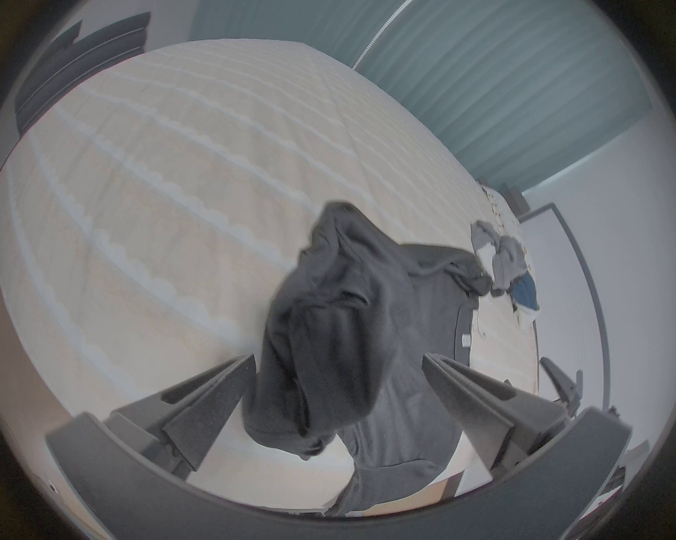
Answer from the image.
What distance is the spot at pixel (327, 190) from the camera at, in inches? Somewhere near 8.6 in.
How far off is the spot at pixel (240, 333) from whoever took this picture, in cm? About 12.3 cm.
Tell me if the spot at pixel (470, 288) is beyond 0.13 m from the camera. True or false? true
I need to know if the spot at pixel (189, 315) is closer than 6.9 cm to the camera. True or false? false
